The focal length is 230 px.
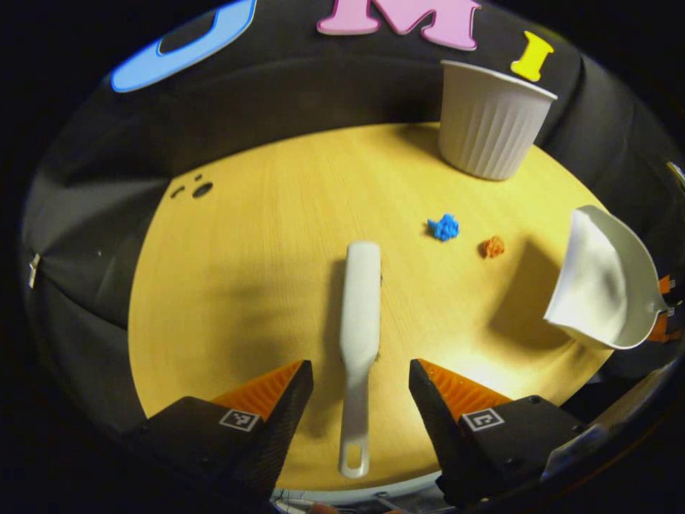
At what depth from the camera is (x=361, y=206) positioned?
0.891 feet

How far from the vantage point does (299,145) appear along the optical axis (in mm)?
381

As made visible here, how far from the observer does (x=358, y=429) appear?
0.107 metres

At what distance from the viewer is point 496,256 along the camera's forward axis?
8.78 inches

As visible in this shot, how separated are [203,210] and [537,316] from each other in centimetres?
48.4

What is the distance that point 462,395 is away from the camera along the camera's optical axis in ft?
0.261

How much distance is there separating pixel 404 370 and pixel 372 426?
0.068m

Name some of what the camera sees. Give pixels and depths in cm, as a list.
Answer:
- broom [359, 314]: 16.0 cm
- bin [491, 121]: 21.1 cm

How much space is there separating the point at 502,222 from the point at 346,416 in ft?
1.000

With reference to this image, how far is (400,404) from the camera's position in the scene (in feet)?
0.510

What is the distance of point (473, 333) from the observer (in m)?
0.182

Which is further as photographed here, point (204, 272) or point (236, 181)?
point (236, 181)

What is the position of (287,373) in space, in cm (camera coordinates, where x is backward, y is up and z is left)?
(-11.4, -7.6, 3.3)

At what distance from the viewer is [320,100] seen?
31.9cm

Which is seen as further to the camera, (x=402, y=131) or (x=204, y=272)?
(x=402, y=131)

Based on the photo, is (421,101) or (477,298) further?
(421,101)

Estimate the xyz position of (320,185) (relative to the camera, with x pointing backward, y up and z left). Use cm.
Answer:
(-30.2, 11.3, 3.1)

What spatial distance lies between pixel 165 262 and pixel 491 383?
43.7 cm
